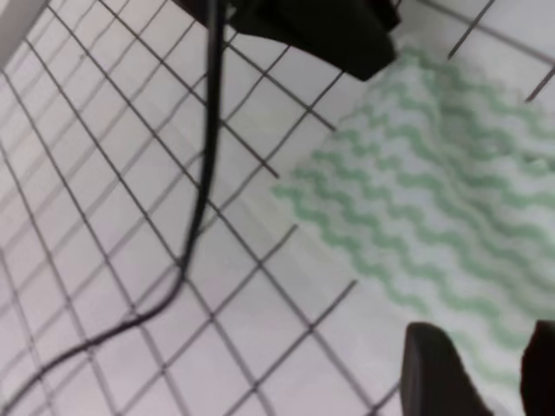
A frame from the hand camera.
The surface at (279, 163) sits 29 centimetres from the camera.
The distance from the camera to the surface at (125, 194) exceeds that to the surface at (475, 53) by 10 centimetres.
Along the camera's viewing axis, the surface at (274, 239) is 28 centimetres out.
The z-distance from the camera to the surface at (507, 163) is 23 centimetres.
